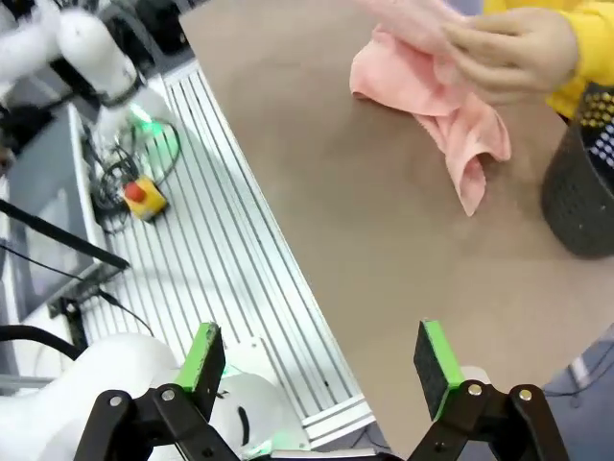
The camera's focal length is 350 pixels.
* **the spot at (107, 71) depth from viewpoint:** 66.5 centimeters
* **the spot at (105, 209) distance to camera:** 79.1 centimeters
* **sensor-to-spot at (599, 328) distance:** 42.1 centimeters
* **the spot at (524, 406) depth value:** 8.0 centimeters
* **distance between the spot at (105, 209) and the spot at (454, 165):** 80.7 centimeters
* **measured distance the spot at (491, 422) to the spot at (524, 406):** 1.2 centimeters
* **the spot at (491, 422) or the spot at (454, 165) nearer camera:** the spot at (491, 422)
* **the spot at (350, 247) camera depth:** 53.3 centimeters
